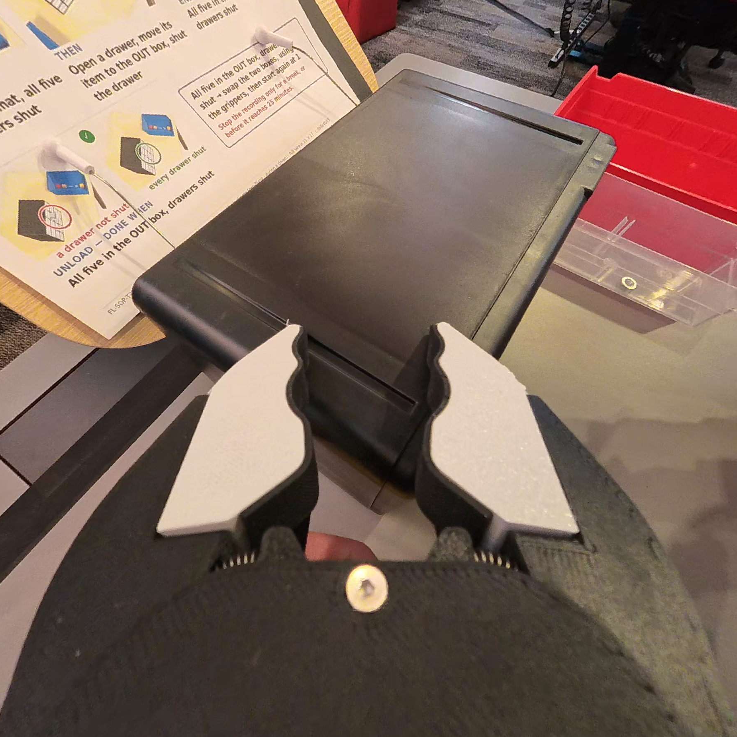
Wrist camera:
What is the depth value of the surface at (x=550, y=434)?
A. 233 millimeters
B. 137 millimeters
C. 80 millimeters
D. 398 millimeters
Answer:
C
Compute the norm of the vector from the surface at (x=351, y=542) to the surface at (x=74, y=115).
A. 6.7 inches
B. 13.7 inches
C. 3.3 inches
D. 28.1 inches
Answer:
B
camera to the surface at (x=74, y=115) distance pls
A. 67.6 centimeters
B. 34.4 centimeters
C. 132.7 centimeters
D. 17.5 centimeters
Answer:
D
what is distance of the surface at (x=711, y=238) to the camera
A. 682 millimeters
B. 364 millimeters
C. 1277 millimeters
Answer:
B
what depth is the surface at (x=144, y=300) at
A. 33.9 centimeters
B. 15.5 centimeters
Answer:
B
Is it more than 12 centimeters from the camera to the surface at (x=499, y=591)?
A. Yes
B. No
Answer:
B
